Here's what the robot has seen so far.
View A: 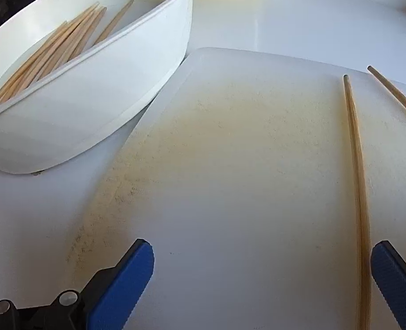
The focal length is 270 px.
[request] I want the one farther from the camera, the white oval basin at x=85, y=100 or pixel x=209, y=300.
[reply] white oval basin at x=85, y=100
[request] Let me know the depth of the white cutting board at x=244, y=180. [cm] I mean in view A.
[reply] 14.9
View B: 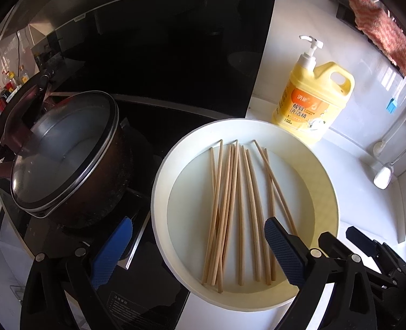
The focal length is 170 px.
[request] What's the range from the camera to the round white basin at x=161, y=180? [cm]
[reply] 21.3
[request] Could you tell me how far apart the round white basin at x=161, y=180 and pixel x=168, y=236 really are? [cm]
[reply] 8.1
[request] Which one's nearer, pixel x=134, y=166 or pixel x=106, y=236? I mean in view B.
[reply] pixel x=106, y=236
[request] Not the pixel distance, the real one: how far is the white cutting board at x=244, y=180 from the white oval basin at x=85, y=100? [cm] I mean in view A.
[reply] 10.6
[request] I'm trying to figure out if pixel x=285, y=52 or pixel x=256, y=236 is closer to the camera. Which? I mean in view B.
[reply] pixel x=256, y=236
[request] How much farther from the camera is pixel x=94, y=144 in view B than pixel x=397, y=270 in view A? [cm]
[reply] 16.6
